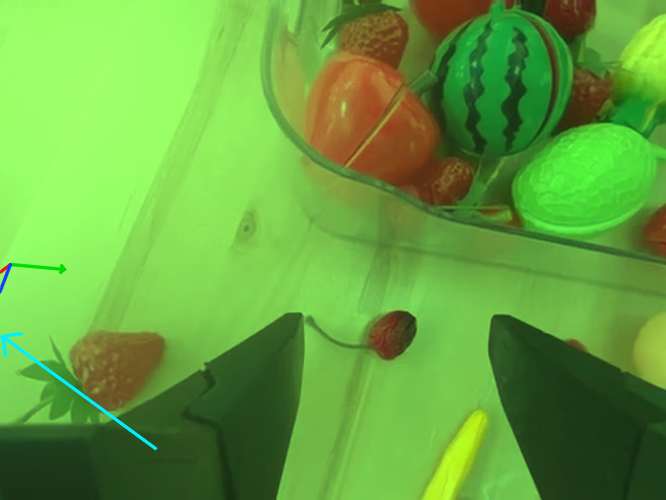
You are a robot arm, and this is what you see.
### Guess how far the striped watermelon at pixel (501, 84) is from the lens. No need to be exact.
roughly 0.17 meters

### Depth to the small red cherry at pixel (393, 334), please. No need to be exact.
roughly 0.19 meters

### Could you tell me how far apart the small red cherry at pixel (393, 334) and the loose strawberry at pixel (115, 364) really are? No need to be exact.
roughly 0.11 meters

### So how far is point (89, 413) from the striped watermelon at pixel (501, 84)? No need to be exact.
roughly 0.21 meters

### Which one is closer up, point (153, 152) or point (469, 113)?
point (469, 113)

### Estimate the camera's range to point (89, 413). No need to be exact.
roughly 0.18 meters

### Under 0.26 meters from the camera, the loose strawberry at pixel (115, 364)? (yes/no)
yes

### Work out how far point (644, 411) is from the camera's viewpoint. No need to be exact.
roughly 0.06 meters

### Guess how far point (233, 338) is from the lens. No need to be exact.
roughly 0.20 meters

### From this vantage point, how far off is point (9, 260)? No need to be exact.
roughly 0.20 meters

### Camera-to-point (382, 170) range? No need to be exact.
roughly 0.18 meters

